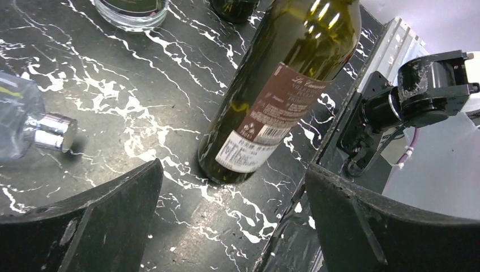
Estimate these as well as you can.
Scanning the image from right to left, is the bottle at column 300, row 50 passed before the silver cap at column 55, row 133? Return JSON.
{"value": "yes"}
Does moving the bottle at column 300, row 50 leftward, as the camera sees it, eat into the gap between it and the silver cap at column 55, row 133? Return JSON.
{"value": "yes"}
